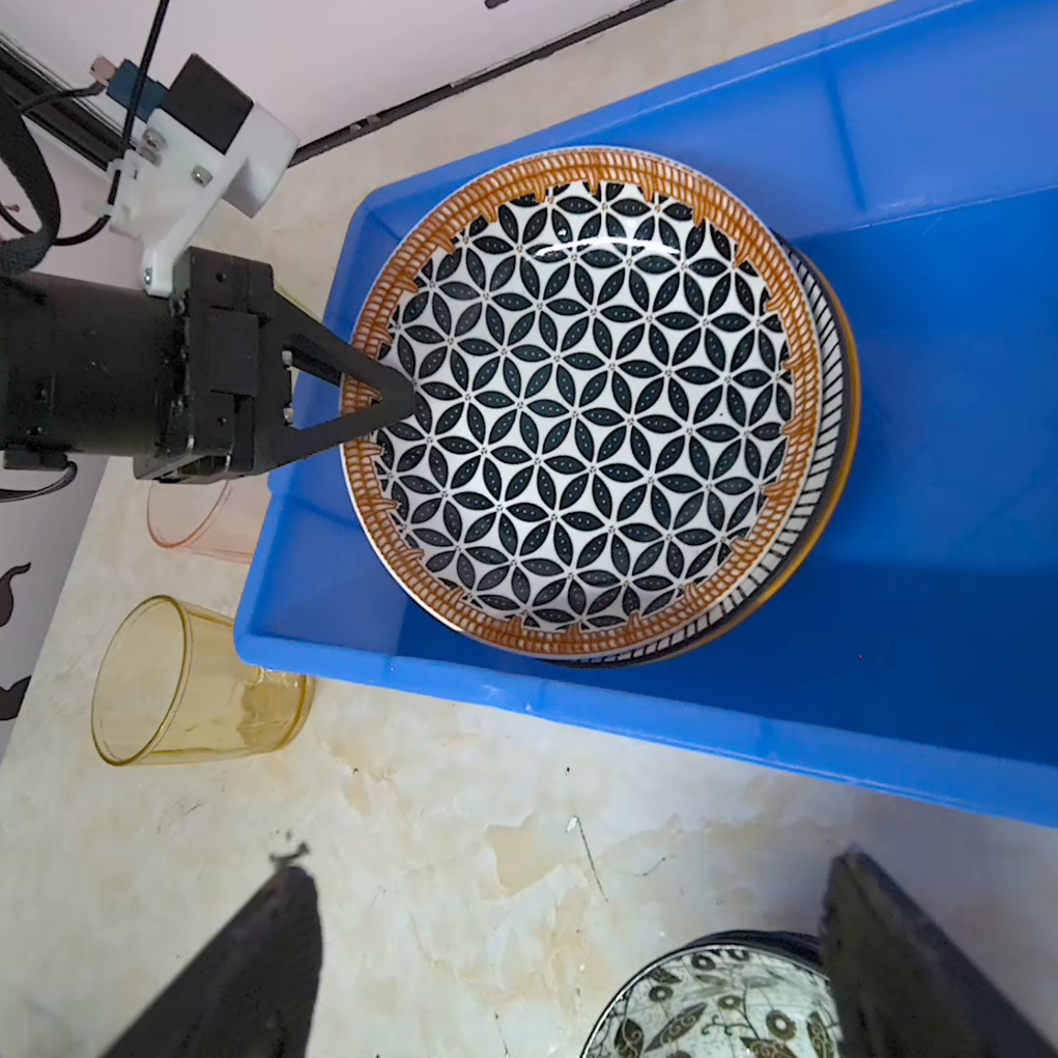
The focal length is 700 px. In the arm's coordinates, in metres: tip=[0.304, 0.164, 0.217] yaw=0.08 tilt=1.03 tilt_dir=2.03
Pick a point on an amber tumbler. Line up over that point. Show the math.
Amber tumbler: at (179, 703)
Spot straight below the gripper: (859, 872)
Gap right in the picture ≈ -0.294 m
Gap up in the picture ≈ 0.072 m
Picture right, in the arm's axes = (cos(yaw), sin(yaw)) = (cos(0.08), sin(0.08)) = (0.997, 0.080)
Picture up, in the arm's axes = (-sin(yaw), cos(yaw)) = (-0.080, 0.997)
Move = gap right * picture right + gap up * picture up = -0.294 * (0.997, 0.080) + 0.072 * (-0.080, 0.997) = (-0.299, 0.048) m
Goal = tip + move = (0.304, 0.164) + (-0.299, 0.048) = (0.005, 0.212) m
Length of the move = sqrt((-0.299)^2 + 0.048^2) = 0.303 m
Lined up before moving (within 0.02 m)? 0.303 >= 0.02, so no
